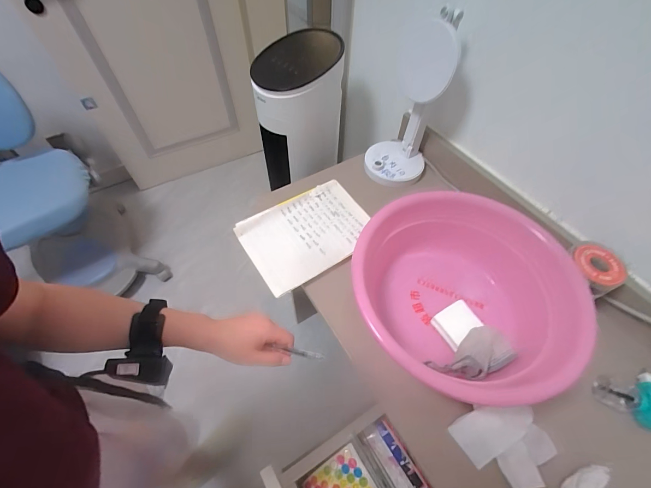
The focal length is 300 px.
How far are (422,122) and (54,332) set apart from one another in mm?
729

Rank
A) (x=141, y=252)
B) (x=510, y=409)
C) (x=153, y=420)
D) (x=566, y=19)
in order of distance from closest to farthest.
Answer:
(x=510, y=409), (x=153, y=420), (x=566, y=19), (x=141, y=252)

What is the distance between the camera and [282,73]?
705mm

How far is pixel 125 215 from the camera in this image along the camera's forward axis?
169.7 cm

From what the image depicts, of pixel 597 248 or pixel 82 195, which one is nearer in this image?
pixel 597 248

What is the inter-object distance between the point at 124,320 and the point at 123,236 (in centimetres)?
148.8

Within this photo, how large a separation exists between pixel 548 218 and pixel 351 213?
38.8 cm

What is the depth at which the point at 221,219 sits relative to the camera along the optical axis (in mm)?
1764

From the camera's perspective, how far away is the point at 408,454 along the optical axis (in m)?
0.492

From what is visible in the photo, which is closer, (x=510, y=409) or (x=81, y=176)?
(x=510, y=409)

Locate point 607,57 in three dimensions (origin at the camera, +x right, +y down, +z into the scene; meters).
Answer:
(0.671, -0.445, 0.721)

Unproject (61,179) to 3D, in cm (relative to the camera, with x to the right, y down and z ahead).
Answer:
(-106.6, -26.1, 122.5)

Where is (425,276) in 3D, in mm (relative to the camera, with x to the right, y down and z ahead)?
(204, 66, 617)

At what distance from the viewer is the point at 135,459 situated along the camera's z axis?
428mm

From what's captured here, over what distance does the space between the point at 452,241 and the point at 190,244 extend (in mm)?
1436

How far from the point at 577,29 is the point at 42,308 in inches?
44.94

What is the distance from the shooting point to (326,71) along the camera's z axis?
659 mm

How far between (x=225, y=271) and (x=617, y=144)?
5.106 ft

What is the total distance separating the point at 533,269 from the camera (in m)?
0.522

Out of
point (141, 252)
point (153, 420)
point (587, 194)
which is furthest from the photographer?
point (141, 252)

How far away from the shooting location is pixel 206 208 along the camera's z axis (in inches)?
69.79

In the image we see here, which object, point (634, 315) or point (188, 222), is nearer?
point (634, 315)

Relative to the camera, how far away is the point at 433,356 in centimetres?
50.9
